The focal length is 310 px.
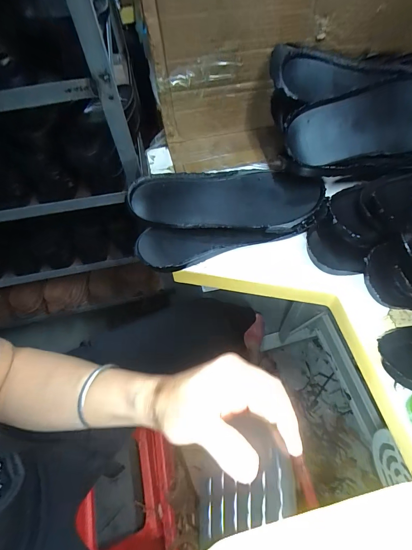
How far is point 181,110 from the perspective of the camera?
0.548 metres

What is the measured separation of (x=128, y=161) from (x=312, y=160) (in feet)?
1.294

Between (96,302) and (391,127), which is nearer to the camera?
(391,127)

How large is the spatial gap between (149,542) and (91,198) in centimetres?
80.3

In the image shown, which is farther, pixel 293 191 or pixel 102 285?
pixel 102 285

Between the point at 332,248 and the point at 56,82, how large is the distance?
48.0 centimetres

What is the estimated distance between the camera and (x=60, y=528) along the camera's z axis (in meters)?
0.409

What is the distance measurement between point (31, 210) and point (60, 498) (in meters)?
0.545

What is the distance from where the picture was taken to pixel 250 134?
1.846 ft

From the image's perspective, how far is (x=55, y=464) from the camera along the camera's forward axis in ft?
1.325

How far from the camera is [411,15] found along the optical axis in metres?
0.470

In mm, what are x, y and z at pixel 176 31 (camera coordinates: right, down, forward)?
(-46, -380, 479)

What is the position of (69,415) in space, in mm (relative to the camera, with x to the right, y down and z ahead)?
(-133, 136, 319)

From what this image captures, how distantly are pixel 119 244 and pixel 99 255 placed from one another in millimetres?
76

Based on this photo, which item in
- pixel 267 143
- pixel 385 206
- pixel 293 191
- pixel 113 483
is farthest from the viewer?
pixel 113 483

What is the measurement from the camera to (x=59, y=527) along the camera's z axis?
0.409 meters

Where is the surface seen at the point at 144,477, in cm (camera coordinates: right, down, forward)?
(-15.0, 49.8, 79.6)

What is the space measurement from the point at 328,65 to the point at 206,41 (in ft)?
0.648

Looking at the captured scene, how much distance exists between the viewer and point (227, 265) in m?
0.458

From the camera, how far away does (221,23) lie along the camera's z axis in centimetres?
46.2

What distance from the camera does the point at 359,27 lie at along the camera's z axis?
0.486m

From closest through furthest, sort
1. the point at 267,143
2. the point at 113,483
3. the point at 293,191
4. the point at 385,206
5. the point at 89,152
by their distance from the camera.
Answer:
the point at 385,206, the point at 293,191, the point at 267,143, the point at 89,152, the point at 113,483

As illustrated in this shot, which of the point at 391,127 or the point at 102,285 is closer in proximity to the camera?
the point at 391,127
